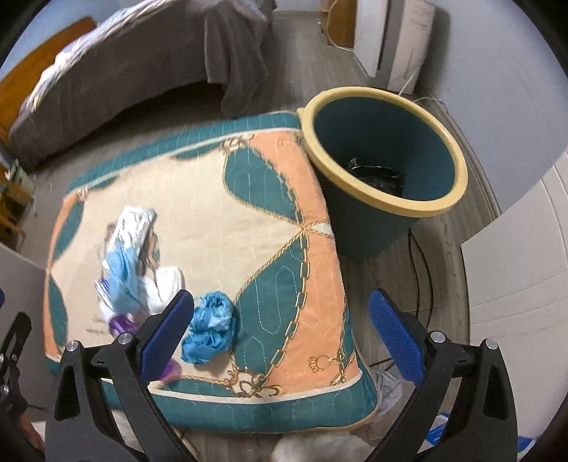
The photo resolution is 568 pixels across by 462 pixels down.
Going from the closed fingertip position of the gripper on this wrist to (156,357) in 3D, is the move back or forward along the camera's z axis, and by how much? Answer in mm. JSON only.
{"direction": "back", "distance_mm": 66}

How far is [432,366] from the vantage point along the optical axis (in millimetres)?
47

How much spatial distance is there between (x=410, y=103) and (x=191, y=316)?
43.7cm

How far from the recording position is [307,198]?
0.246m

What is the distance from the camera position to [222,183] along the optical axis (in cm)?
26.7

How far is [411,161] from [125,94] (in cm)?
100.0

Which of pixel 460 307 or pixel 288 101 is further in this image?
pixel 288 101

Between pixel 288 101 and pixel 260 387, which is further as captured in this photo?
pixel 288 101

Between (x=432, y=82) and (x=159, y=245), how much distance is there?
1.128 metres

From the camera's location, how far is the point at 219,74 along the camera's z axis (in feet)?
1.750

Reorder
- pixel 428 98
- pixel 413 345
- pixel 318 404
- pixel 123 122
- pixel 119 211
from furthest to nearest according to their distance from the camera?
pixel 123 122 → pixel 428 98 → pixel 119 211 → pixel 318 404 → pixel 413 345

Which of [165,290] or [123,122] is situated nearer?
[165,290]

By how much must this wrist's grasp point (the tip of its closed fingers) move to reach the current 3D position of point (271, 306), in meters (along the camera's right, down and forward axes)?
(-0.010, 0.033, 0.069)

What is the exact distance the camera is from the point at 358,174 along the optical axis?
0.390m

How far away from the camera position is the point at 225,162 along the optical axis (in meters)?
0.279

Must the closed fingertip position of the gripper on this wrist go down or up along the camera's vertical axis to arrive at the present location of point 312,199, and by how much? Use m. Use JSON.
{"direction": "up", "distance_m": 0.075}

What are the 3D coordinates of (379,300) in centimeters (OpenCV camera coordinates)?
(4.8, 3.3, 9.6)

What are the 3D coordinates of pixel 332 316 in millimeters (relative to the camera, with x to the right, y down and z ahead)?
(48, 79, 191)

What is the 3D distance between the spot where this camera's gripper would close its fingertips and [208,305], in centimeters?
9.1

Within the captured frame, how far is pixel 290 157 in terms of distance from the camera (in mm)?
273

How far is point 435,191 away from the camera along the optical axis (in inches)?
11.31

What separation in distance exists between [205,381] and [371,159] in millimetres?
487

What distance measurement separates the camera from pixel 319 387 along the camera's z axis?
0.161m

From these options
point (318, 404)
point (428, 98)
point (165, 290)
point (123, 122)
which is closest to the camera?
point (318, 404)

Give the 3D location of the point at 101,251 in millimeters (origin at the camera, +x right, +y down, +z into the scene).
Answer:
(-271, 28, 247)

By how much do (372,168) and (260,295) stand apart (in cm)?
31.5

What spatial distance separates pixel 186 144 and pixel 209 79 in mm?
419
